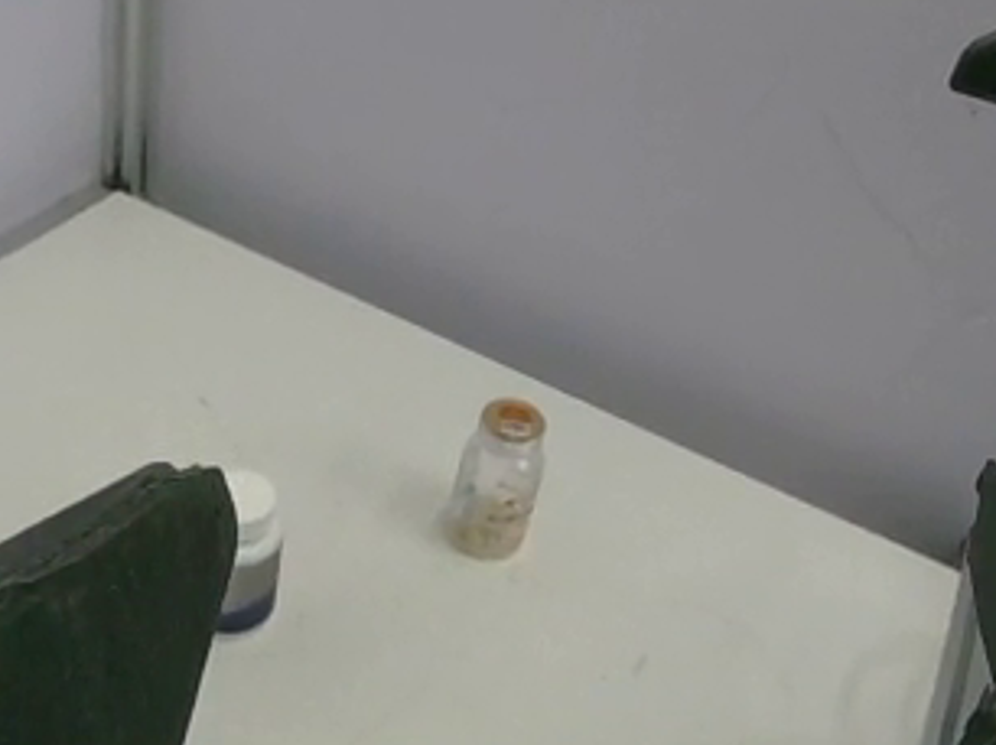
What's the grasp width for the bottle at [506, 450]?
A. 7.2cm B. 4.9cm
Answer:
B
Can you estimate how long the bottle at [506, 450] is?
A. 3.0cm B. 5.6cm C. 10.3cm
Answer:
C
